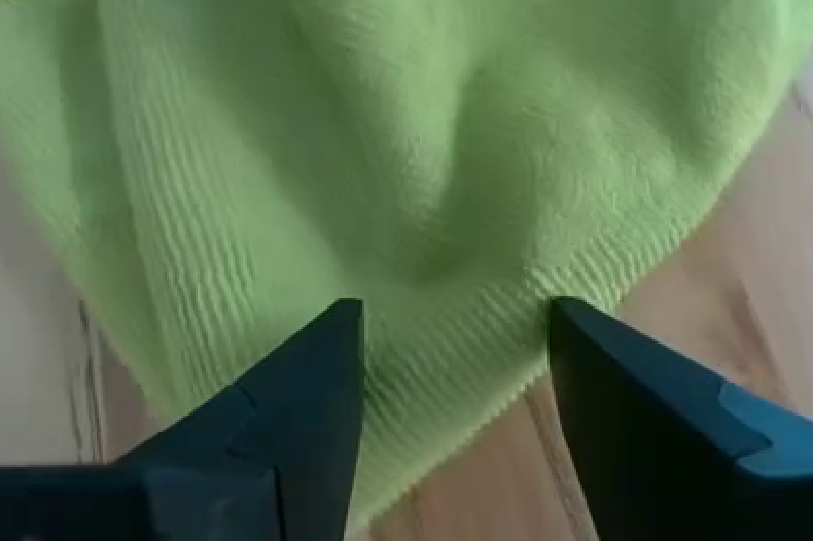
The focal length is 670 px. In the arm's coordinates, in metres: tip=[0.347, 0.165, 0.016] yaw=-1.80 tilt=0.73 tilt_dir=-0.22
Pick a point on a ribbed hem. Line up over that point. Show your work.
Ribbed hem: pixel (447, 367)
Spot straight below the gripper: (458, 331)
Offset right in the picture ≈ -0.002 m
Offset up in the picture ≈ -0.006 m
Picture right, in the arm's axes = (cos(yaw), sin(yaw)) = (cos(-1.80), sin(-1.80)) = (-0.227, -0.974)
Picture up, in the arm's axes = (-sin(yaw), cos(yaw)) = (0.974, -0.227)
Move = offset right × picture right + offset up × picture up = -0.002 × (-0.227, -0.974) + (-0.006) × (0.974, -0.227) = (-0.005, 0.003) m
Goal = tip + move = (0.347, 0.165) + (-0.005, 0.003) = (0.342, 0.168) m
Distance to move = √((-0.005)² + 0.003²) = 0.006 m
Lined up before the move (within 0.02 m)? 0.006 < 0.02, so yes
